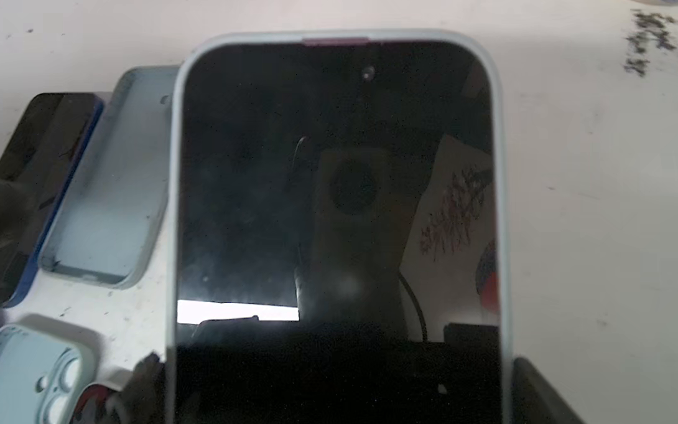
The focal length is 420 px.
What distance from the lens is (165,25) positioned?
13.20 inches

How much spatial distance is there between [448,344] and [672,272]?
0.561ft

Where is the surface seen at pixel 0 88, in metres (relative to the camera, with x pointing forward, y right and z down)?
(0.356, -0.296, -0.102)

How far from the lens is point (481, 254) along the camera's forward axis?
91mm

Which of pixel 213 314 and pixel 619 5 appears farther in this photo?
pixel 619 5

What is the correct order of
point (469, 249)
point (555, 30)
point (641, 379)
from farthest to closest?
point (555, 30) > point (641, 379) > point (469, 249)

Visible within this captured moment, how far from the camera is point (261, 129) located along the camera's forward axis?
0.091 metres

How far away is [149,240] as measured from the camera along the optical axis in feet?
0.881

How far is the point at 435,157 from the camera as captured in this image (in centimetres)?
9.1

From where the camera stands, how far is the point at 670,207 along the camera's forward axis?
0.209 m

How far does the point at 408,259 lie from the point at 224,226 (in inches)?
1.58

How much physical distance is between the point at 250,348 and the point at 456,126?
0.062 meters

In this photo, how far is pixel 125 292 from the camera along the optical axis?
0.264 metres

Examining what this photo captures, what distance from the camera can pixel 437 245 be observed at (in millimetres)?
91

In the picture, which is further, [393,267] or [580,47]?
[580,47]

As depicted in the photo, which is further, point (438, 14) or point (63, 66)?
point (63, 66)

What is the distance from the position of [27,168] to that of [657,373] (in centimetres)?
39.4

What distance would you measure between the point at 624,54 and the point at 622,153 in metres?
0.062

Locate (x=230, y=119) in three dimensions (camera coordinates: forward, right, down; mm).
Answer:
(91, -24, -19)

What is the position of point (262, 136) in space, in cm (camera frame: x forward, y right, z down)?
(9.1, -1.7, -1.6)

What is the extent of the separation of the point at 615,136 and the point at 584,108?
0.85 inches

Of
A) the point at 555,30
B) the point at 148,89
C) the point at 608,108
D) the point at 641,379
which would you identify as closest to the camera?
the point at 641,379

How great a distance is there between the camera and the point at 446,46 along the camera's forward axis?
90mm
